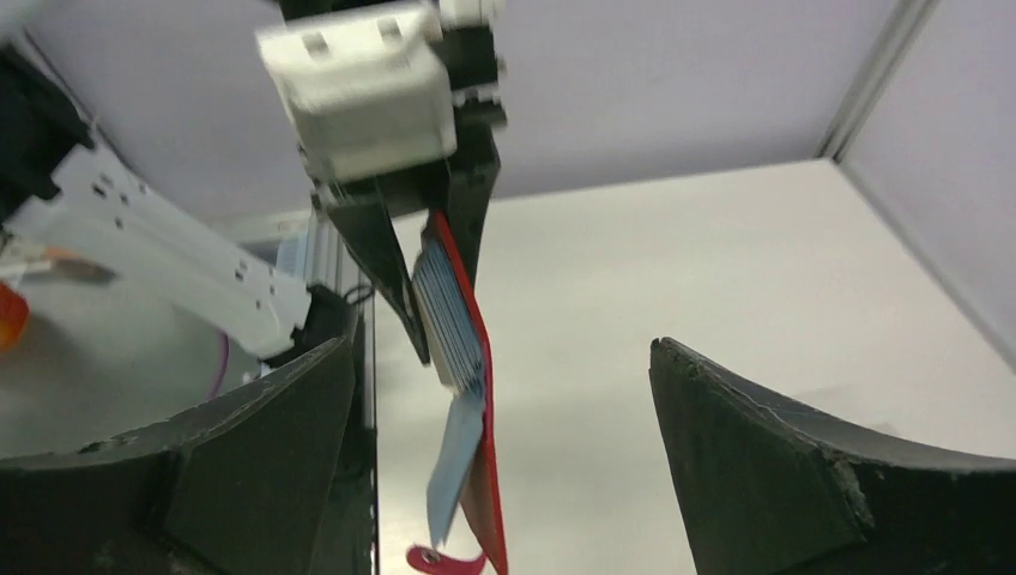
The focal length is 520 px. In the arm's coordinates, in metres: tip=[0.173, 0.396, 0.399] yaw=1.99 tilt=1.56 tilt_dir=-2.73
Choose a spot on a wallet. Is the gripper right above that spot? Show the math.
Wallet: pixel (463, 328)
Where the gripper would land: below the picture
Error right in the picture ≈ -0.018 m
Error up in the picture ≈ 0.045 m
Picture right, in the arm's axes = (cos(yaw), sin(yaw)) = (cos(1.99), sin(1.99)) = (-0.407, 0.913)
Picture up, in the arm's axes = (-sin(yaw), cos(yaw)) = (-0.913, -0.407)
Move = error right · picture right + error up · picture up = -0.018 · (-0.407, 0.913) + 0.045 · (-0.913, -0.407) = (-0.034, -0.035) m
Goal = tip + move = (0.173, 0.396) + (-0.034, -0.035) = (0.139, 0.361) m
Length of the move = √((-0.034)² + (-0.035)²) = 0.049 m
Lined up (within 0.02 m)? 0.049 ≥ 0.02, so no
